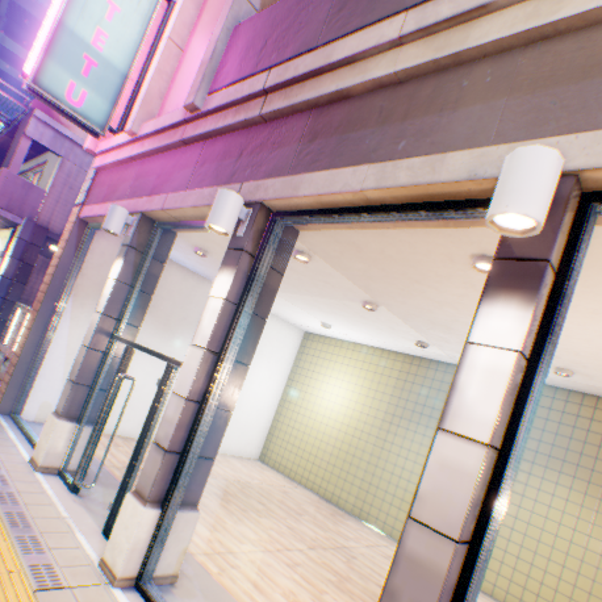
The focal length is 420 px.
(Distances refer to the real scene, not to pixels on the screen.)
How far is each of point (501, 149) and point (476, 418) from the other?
1829 millimetres

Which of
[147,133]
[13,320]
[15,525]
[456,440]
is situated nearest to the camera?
[456,440]

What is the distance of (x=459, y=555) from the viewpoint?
7.60 ft

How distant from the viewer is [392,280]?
6.15 metres

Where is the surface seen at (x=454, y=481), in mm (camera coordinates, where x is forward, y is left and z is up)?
(2410, -883, -1063)

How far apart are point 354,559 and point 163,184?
7101mm

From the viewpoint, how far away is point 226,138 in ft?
18.7

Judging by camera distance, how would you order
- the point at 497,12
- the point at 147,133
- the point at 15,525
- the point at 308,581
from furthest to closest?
the point at 147,133, the point at 308,581, the point at 15,525, the point at 497,12

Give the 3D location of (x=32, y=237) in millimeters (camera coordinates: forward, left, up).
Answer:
(11876, 7785, 1784)

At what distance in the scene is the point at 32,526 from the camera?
427 cm

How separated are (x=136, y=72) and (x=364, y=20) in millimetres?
6714

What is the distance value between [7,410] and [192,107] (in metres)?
6.74

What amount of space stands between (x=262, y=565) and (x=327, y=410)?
6.63 metres

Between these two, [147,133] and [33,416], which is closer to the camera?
[147,133]

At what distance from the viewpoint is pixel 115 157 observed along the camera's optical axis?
8.04 meters

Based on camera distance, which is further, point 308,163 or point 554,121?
point 308,163

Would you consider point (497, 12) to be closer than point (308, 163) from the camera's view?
Yes

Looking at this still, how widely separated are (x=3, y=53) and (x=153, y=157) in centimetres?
5001

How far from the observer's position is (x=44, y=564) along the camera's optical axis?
369 centimetres

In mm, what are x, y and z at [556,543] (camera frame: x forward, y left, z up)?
(7769, -4764, -4580)

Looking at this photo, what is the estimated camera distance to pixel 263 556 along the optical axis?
5.82m

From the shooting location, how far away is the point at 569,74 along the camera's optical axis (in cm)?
301

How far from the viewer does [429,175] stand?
3.38 metres
